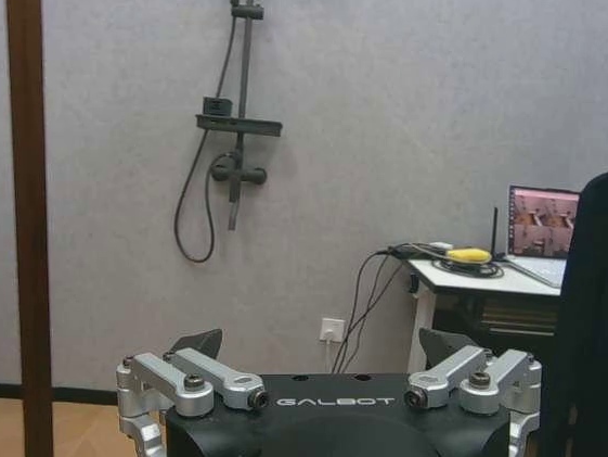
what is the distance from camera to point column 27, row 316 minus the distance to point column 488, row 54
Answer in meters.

-0.74

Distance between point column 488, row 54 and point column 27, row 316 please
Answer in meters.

1.53

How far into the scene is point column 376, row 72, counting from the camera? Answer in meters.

1.48

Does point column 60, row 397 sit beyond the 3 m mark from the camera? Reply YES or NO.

NO

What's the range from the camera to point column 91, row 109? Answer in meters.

1.47

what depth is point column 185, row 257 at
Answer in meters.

1.55

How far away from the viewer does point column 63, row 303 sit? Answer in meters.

1.57

